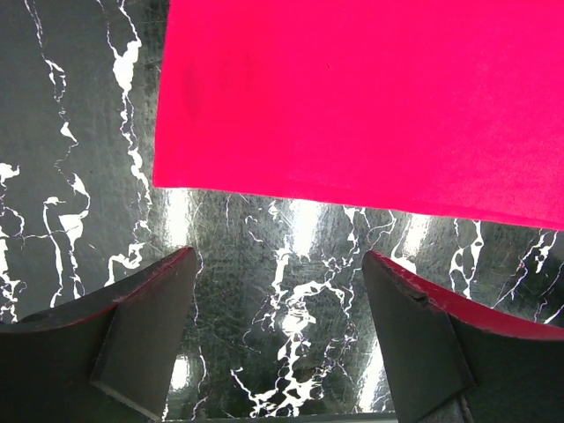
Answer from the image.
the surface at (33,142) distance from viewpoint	0.202 metres
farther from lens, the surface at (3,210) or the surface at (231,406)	The surface at (231,406)
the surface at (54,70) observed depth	0.189 metres
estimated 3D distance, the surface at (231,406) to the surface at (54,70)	0.299 metres
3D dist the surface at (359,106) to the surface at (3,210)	0.236 metres
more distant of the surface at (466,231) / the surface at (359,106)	The surface at (466,231)
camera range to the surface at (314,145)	0.224 metres
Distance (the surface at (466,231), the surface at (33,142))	0.308 metres
